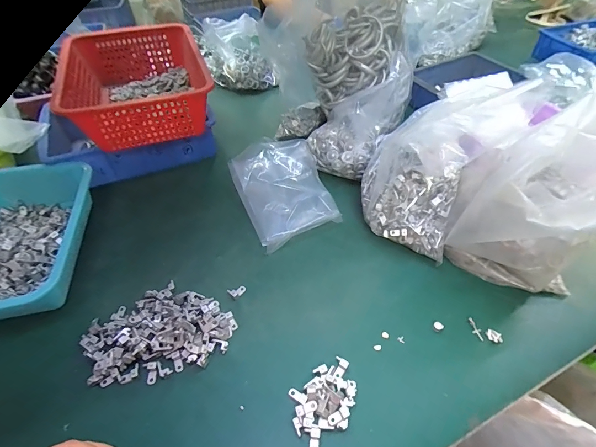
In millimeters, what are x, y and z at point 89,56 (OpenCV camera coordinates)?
(-379, -303, 582)

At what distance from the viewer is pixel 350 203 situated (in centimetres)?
57.0

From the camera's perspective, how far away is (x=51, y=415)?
1.192 feet

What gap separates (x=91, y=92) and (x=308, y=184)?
447 millimetres

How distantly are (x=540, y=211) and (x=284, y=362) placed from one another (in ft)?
1.08

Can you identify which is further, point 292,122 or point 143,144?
point 292,122

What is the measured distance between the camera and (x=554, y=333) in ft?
1.37

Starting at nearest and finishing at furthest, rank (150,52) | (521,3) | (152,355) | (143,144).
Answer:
(152,355) → (143,144) → (150,52) → (521,3)

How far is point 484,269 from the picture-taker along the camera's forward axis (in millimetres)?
469

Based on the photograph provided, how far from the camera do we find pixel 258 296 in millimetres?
461

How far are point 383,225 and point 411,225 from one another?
4.2 cm

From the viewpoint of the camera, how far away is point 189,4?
1.93 m

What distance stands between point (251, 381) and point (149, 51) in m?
0.65

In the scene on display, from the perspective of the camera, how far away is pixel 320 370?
1.268 ft

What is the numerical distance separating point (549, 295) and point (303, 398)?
37.7 centimetres

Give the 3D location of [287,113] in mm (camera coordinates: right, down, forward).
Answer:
(-22, -240, 700)

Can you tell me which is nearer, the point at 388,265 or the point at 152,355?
the point at 152,355

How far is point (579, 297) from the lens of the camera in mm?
451

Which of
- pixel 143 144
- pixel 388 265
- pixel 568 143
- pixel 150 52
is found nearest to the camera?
pixel 568 143

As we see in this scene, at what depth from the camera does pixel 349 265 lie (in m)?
0.48

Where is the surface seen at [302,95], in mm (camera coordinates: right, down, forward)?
(11, -299, 750)

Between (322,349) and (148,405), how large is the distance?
0.21 metres

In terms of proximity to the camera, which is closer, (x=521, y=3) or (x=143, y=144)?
(x=143, y=144)
